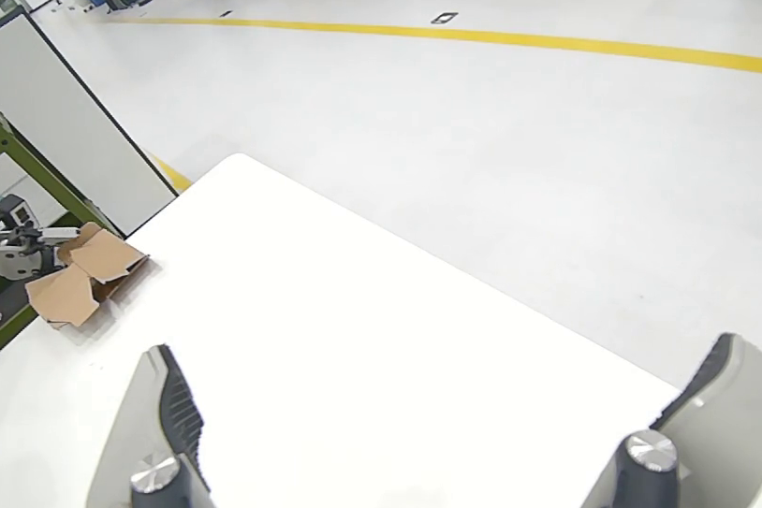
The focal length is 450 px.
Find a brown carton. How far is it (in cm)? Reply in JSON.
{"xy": [67, 296], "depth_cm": 57.2}
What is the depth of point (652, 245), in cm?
114.0
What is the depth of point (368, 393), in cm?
39.3
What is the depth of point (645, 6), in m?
1.89
